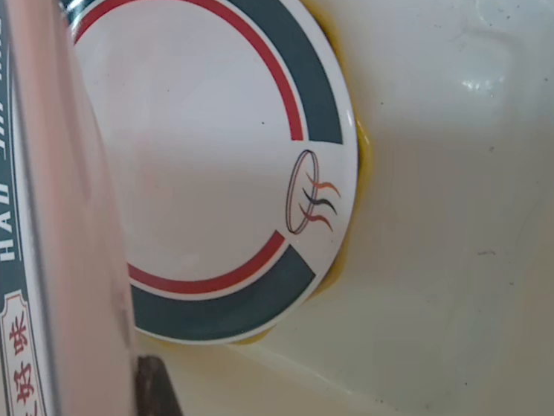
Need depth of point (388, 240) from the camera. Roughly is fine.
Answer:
Roughly 25 centimetres.
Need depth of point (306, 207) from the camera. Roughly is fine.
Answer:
Roughly 22 centimetres.
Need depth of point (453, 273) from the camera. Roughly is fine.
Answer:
Roughly 25 centimetres.
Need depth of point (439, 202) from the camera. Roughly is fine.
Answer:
Roughly 24 centimetres.
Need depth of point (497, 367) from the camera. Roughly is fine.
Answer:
Roughly 26 centimetres.
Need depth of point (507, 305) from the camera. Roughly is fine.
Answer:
Roughly 25 centimetres.
